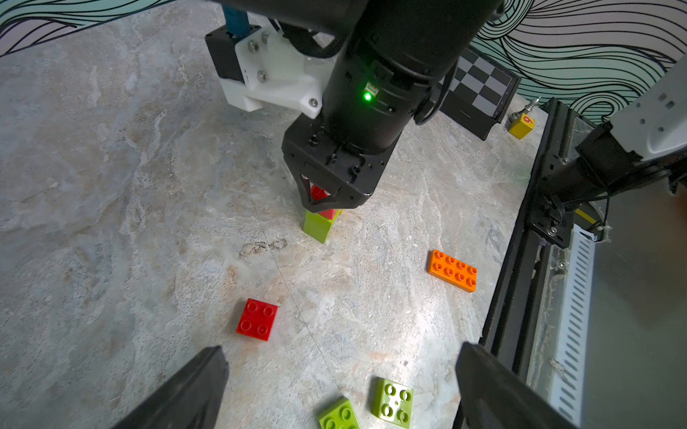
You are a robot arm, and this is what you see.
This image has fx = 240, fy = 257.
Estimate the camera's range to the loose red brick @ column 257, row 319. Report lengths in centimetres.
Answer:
24.2 centimetres
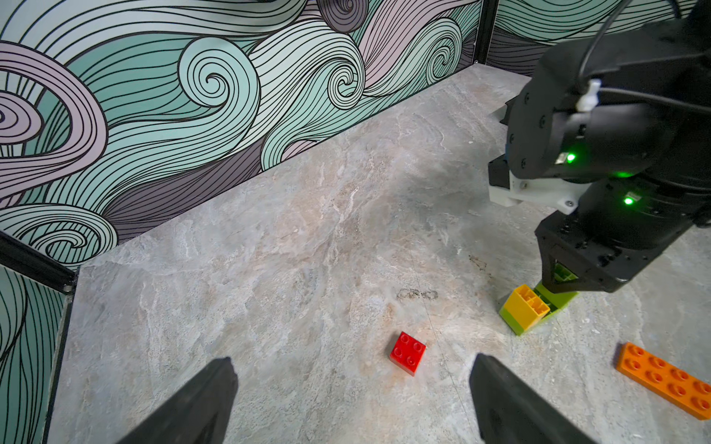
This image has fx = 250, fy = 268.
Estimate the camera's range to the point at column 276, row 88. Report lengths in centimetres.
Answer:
55.4 centimetres
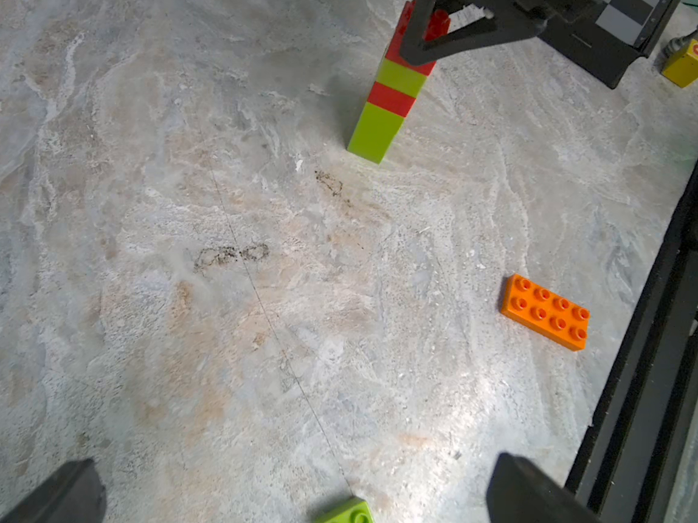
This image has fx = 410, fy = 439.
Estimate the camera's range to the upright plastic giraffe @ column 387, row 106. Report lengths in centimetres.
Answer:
30.4 centimetres
